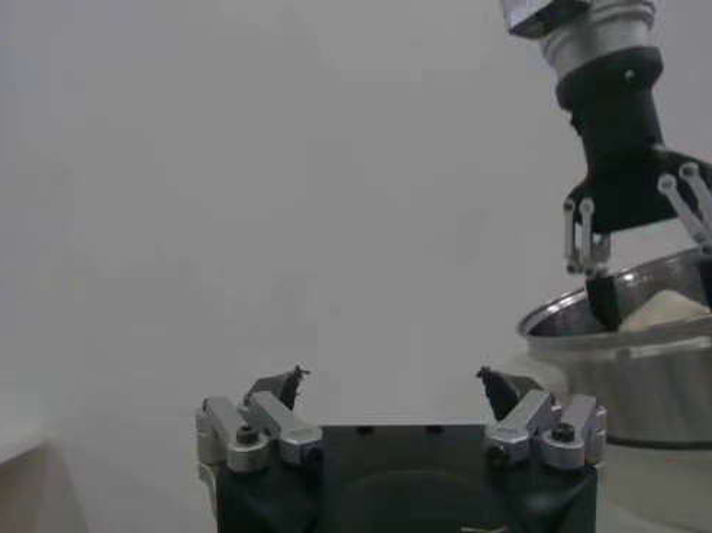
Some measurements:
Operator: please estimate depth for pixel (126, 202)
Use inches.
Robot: 26.3 inches
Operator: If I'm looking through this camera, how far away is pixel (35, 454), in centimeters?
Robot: 68.1 centimeters
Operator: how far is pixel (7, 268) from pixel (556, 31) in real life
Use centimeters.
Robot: 74.0 centimeters
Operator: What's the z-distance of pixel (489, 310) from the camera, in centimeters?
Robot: 65.1 centimeters
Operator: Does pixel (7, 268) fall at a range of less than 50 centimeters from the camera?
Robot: No
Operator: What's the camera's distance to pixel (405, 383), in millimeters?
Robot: 657 millimeters
